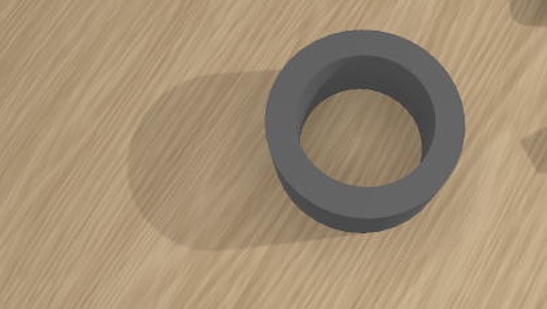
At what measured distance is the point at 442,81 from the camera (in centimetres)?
30.2

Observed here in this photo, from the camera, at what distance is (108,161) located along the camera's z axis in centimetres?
35.8

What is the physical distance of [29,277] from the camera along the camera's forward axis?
34.0cm

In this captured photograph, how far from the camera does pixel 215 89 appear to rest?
0.366 meters

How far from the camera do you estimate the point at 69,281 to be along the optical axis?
33.7 cm

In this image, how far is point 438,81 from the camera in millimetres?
302
